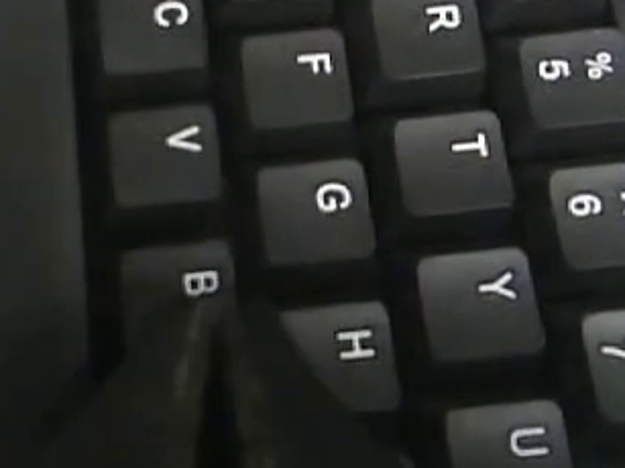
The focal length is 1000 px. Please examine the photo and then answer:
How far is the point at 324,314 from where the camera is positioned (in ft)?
0.43

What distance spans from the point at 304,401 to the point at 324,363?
0.04 m

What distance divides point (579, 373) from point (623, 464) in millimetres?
12

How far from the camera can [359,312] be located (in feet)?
0.43

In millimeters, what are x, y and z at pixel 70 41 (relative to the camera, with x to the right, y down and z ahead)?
(-33, -26, 134)

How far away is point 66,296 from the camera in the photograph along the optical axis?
0.13 metres

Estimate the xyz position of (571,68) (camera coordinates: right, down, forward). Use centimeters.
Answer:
(3.5, -2.3, 14.1)

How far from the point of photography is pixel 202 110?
5.28 inches

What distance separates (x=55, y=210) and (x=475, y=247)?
2.18 inches

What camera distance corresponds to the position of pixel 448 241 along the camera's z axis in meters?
0.14

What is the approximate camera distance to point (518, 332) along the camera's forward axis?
0.434ft

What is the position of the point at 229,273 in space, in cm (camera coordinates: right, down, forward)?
(-1.1, 0.5, 13.0)

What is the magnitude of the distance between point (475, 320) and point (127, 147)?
5.0cm

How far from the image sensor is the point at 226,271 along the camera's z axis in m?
0.13

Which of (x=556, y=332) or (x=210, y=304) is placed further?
(x=556, y=332)

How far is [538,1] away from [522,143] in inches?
0.82

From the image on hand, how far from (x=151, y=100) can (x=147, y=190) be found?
0.043 ft

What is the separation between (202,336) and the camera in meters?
0.10

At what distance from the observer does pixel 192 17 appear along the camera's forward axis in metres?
0.14
